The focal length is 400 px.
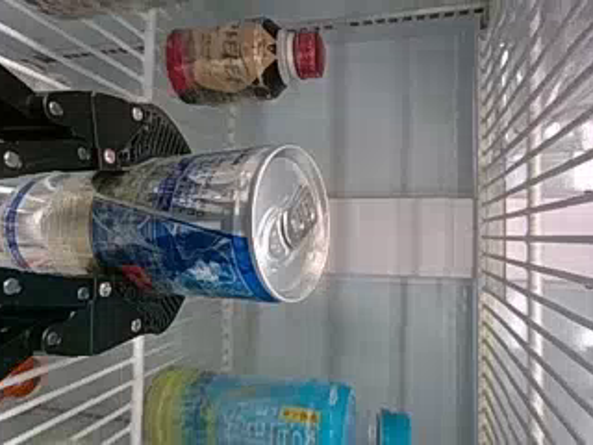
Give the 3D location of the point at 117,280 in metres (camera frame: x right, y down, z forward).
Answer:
(-0.064, 0.021, 0.146)

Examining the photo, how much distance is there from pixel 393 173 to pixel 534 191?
0.218 metres

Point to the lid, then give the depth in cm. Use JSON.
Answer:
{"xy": [291, 225], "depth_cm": 14.1}

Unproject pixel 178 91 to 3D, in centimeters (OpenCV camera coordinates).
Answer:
(-10.0, -11.1, 34.6)

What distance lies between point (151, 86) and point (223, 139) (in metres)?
0.154

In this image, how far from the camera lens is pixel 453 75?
43.6cm

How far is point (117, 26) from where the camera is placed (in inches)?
18.02

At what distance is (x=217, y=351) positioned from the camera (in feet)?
1.513

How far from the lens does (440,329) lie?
0.432 meters

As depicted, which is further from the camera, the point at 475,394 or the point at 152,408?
the point at 475,394

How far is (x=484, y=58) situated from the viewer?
402 mm

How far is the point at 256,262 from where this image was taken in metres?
0.127

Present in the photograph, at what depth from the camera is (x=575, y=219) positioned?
14.68 inches

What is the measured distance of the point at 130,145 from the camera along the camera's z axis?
0.153 meters

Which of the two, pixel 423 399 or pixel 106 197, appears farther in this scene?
pixel 423 399

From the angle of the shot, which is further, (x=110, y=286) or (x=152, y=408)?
(x=152, y=408)

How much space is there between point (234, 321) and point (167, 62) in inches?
11.57
